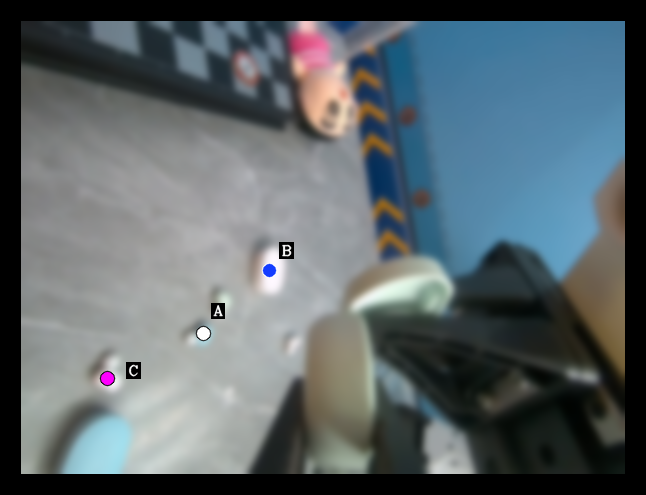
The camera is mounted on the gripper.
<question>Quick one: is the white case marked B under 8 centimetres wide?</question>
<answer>yes</answer>
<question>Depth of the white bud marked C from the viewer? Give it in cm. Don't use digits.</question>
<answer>twenty-four centimetres</answer>
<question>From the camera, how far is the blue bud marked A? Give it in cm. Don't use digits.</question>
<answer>thirty-one centimetres</answer>
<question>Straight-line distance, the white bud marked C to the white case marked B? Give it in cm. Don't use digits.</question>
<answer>nineteen centimetres</answer>
